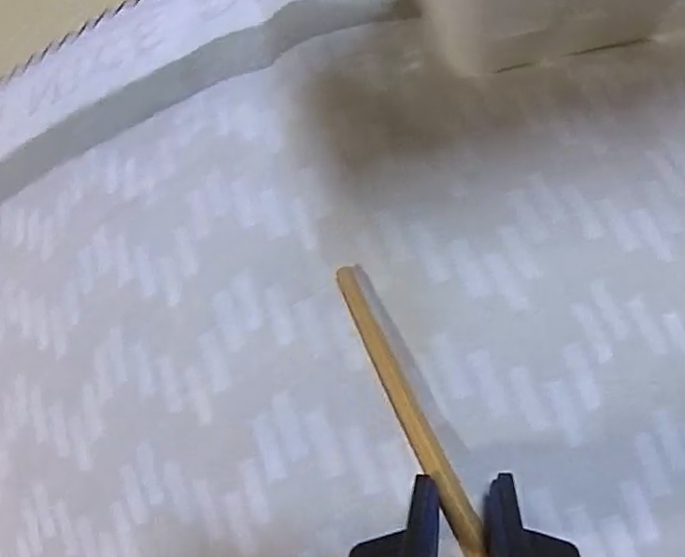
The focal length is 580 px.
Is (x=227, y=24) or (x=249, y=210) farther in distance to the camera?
(x=227, y=24)

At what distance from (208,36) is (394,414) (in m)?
0.145

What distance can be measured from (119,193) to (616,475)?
162 mm

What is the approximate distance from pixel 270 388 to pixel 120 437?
4.6 cm

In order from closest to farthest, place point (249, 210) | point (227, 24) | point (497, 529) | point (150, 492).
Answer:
point (497, 529) < point (150, 492) < point (249, 210) < point (227, 24)

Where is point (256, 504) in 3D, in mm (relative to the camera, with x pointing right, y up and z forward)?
(-22, -53, 130)

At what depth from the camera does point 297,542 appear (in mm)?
124

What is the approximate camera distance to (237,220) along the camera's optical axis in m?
0.157

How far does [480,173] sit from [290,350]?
0.218ft

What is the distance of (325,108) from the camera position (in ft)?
0.539

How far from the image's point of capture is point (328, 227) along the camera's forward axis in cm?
15.0

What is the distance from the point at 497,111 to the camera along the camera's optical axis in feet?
0.498

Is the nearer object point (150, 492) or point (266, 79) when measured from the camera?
point (150, 492)

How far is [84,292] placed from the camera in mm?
163

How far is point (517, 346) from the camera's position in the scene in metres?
0.128

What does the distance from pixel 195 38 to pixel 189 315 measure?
0.103 metres

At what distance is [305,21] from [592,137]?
0.101 metres

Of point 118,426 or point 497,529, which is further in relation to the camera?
point 118,426

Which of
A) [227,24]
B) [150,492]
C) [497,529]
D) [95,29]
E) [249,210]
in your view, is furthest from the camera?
[95,29]

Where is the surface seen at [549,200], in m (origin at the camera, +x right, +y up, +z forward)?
(0.052, 0.021, 0.139)

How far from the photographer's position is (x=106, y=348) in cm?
15.4

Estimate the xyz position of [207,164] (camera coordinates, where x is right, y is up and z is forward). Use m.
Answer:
(-0.041, 0.034, 0.167)

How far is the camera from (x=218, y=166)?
166 mm
